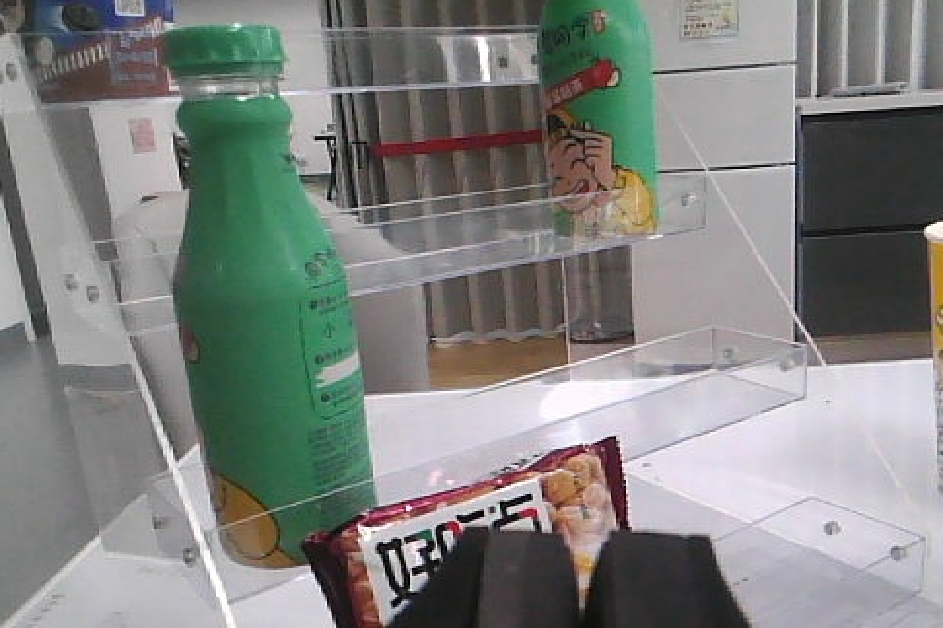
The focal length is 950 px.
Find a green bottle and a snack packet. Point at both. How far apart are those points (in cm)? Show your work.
Green bottle: at (263, 310), depth ≈ 35.3 cm
Snack packet: at (372, 562), depth ≈ 35.0 cm
Difference in the image plane ≈ 10.1 cm
Depth difference = 35.3 - 35.0 = 0.3 cm
Distance = √(difference in the image plane² + depth difference²) = √(10.1² + 0.3²) = 10.1 cm
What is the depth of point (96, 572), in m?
0.61
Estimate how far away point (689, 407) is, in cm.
50.0
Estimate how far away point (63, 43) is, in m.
0.43
